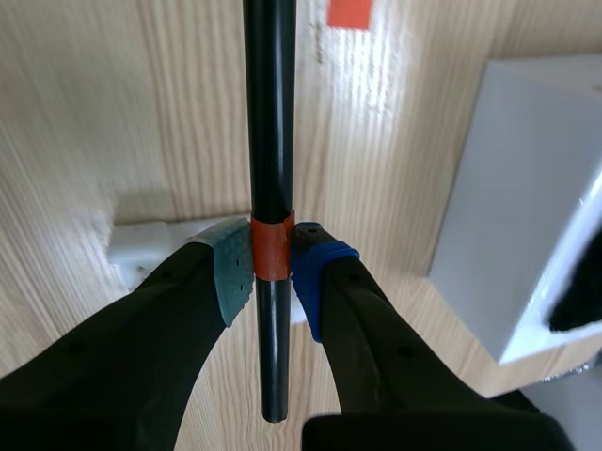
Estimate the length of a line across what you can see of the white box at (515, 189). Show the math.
True size ≈ 16.5 cm
Endpoints: (515, 61), (515, 359)
Apparent size = 359 - 61 = 298 px
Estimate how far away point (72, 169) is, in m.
0.159
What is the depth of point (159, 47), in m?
0.142
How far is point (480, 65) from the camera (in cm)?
18.7
